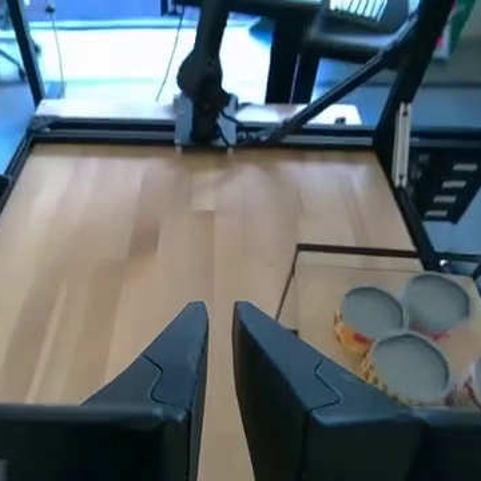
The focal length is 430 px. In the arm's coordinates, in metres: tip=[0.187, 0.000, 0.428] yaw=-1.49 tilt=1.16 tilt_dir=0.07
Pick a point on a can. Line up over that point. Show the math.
Can: pixel (370, 315)
Where the gripper would land: below the picture
Gap right in the picture ≈ 0.179 m
Gap up in the picture ≈ 0.186 m
Picture right, in the arm's axes = (cos(yaw), sin(yaw)) = (cos(-1.49), sin(-1.49)) = (0.081, -0.997)
Picture up, in the arm's axes = (-sin(yaw), cos(yaw)) = (0.997, 0.081)
Move = gap right · picture right + gap up · picture up = 0.179 · (0.081, -0.997) + 0.186 · (0.997, 0.081) = (0.200, -0.163) m
New position = tip + move = (0.187, 0.000) + (0.200, -0.163) = (0.387, -0.163) m
Length of the move = √(0.200² + (-0.163)²) = 0.258 m
Lined up already (within 0.02 m)? 0.258 ≥ 0.02, so no
